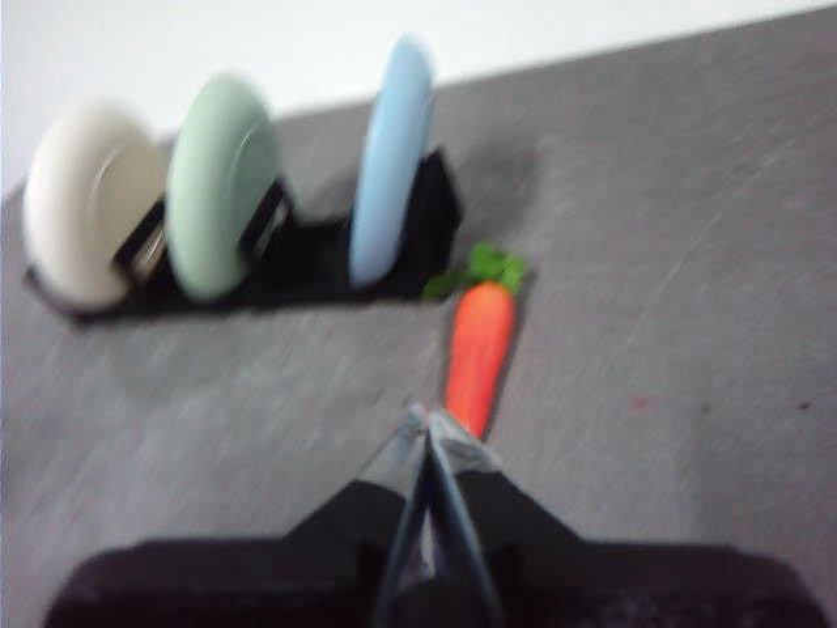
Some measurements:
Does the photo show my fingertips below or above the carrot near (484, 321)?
below

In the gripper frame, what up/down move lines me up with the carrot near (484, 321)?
3.3 in down

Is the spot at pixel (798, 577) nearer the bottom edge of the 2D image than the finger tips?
yes

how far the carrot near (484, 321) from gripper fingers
11.1 in

